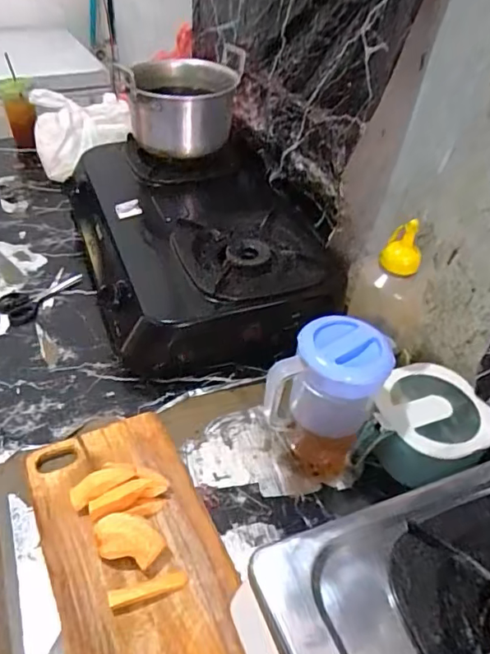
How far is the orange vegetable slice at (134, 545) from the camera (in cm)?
55.3
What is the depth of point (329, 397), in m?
0.582
